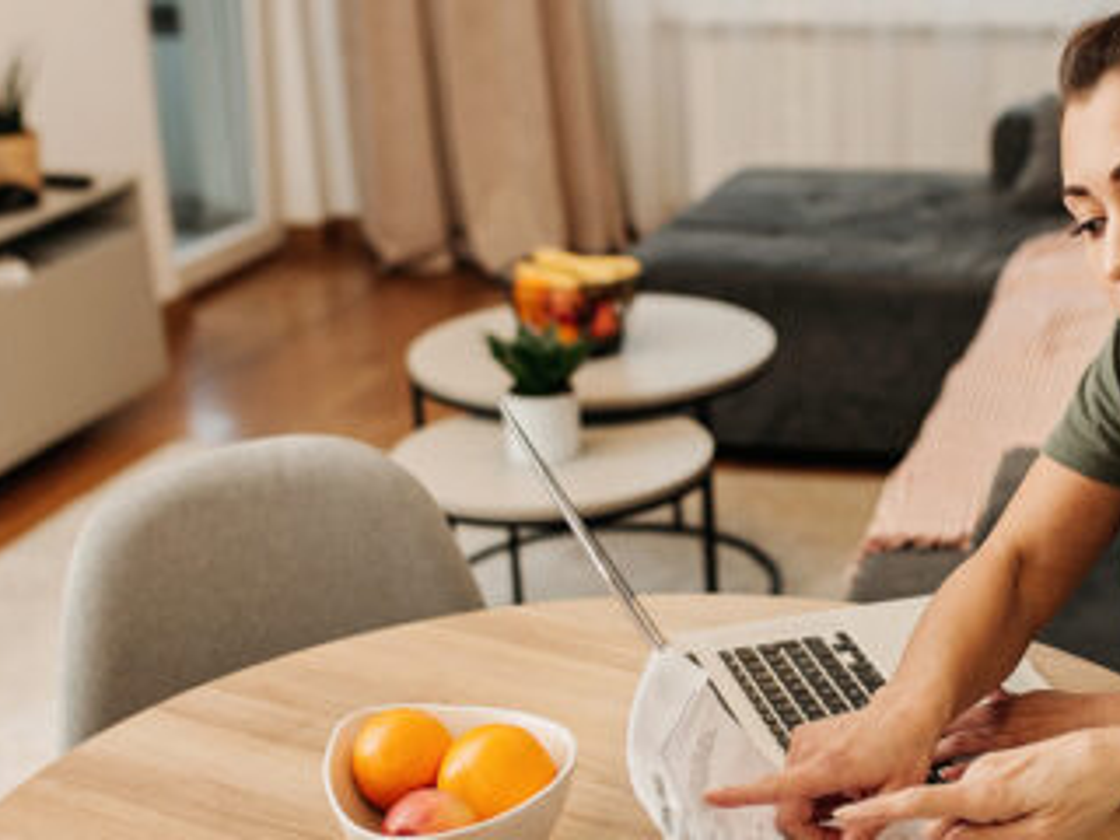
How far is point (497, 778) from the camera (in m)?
1.247
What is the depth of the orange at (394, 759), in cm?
125.8
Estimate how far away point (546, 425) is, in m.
2.771
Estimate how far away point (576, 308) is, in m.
3.105
